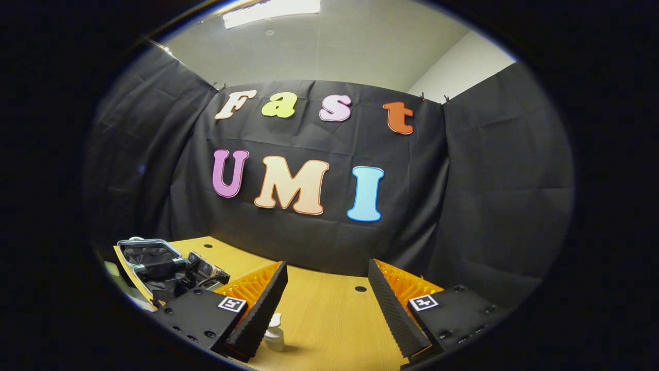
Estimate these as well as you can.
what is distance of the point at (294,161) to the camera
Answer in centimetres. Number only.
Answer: 86
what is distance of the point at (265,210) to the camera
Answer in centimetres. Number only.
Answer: 83
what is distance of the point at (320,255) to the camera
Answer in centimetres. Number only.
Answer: 80
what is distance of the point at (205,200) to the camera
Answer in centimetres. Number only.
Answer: 85
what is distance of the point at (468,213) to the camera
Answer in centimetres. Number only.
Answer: 59
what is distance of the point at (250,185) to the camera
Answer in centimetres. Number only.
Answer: 84
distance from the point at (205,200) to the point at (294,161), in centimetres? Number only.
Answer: 67
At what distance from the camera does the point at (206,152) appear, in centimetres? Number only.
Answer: 88
